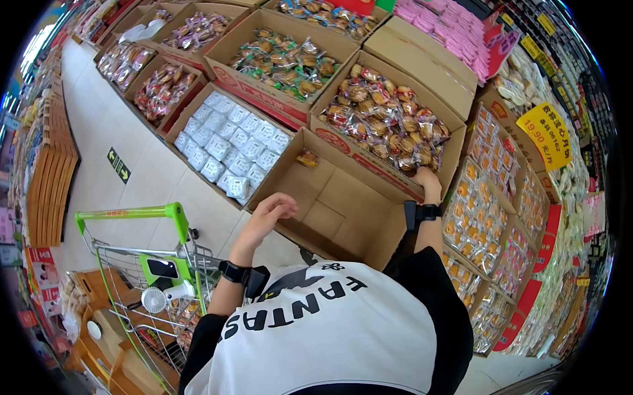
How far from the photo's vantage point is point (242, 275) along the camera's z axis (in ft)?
1.178

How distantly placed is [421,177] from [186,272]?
77.3cm

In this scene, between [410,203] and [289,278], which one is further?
[410,203]

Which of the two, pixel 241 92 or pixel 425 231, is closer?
pixel 425 231

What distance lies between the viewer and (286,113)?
0.562 m

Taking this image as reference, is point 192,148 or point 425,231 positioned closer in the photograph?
point 425,231

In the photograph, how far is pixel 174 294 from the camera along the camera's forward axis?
0.511 m

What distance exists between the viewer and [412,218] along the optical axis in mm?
442

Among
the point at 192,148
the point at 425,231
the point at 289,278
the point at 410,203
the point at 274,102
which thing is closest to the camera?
the point at 289,278

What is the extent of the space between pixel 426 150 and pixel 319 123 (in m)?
0.338

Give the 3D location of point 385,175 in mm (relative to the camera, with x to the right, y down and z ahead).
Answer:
(179, -56, 515)

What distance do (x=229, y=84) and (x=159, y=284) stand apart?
74.3 cm

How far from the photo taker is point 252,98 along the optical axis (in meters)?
0.579

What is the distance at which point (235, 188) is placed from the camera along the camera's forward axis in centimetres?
56.0

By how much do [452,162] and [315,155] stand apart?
1.414 feet

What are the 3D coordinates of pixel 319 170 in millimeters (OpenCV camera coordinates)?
(12, -90, 673)

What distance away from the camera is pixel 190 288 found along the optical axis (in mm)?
557

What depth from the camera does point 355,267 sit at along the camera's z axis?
0.327 meters

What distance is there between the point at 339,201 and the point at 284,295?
428 mm

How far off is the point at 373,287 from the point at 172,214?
1.313 ft

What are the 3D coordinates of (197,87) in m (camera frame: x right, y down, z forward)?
(-0.410, -0.381, 0.552)

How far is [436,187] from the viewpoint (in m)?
0.402

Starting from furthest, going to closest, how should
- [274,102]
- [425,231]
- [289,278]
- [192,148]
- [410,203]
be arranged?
[192,148]
[274,102]
[410,203]
[425,231]
[289,278]
